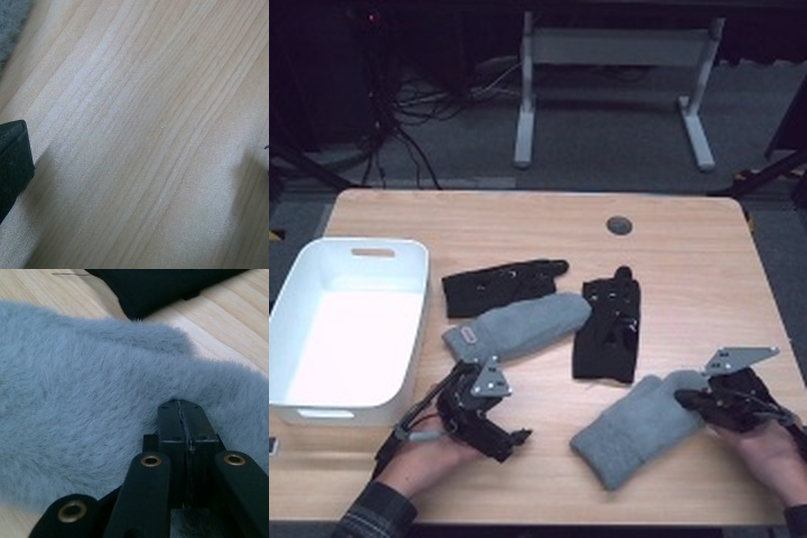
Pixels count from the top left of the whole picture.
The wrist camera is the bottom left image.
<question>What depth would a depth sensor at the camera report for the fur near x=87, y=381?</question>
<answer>11.2 cm</answer>
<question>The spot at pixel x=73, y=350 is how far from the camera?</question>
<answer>12.1 cm</answer>
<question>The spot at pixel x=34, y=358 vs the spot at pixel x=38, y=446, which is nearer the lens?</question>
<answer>the spot at pixel x=38, y=446</answer>
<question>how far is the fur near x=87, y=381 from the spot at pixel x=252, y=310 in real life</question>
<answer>10.3 cm</answer>
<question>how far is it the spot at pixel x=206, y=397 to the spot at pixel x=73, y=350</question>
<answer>6.7 cm</answer>
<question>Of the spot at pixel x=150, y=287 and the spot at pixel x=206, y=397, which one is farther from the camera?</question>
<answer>the spot at pixel x=150, y=287</answer>
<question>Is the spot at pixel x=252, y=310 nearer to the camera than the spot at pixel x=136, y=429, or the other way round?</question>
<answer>the spot at pixel x=136, y=429</answer>
